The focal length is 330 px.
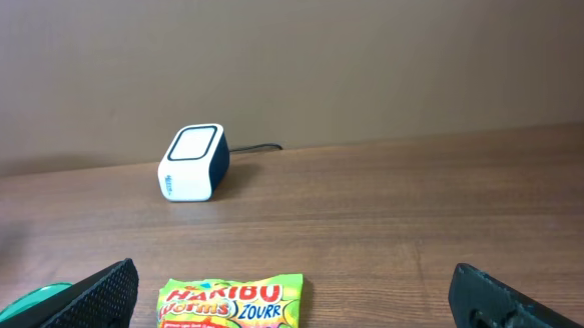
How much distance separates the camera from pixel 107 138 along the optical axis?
2.254 ft

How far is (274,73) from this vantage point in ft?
1.90

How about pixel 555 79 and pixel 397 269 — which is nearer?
pixel 397 269

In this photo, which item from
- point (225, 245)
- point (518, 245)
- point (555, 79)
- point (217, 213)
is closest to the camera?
point (518, 245)

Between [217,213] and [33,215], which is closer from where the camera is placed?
[217,213]

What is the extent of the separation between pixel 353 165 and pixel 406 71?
18.5 centimetres

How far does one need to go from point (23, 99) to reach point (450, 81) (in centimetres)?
83.2

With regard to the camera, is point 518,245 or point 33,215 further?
point 33,215

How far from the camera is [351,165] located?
0.55m

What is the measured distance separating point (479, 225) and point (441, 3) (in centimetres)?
34.3

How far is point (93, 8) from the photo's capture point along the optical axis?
1.835 feet

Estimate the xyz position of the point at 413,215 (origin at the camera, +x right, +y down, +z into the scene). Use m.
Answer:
(0.152, 0.064, 0.406)

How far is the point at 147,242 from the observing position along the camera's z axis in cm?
44.1

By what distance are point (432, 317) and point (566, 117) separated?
1.633 ft

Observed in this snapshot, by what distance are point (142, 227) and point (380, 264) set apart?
33.9 cm

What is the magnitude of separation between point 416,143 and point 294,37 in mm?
286

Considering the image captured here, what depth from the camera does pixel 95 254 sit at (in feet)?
1.42

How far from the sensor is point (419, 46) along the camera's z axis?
0.53 metres

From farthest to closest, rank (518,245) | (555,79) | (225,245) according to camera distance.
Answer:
(555,79) → (225,245) → (518,245)

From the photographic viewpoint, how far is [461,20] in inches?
19.77

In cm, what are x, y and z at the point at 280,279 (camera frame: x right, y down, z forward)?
(-1.1, 11.3, 32.0)

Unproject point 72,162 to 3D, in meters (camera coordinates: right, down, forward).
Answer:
(-0.494, -0.004, 0.729)

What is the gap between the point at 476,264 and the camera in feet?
1.06
